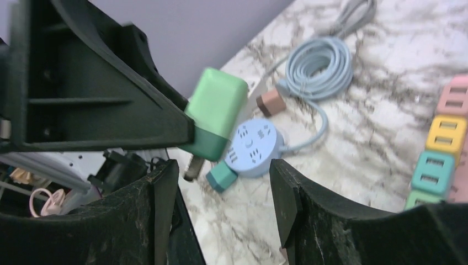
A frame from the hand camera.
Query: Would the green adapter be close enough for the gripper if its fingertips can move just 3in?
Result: Yes
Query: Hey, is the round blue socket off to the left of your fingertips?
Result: No
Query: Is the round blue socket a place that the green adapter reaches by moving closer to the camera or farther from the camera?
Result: Farther
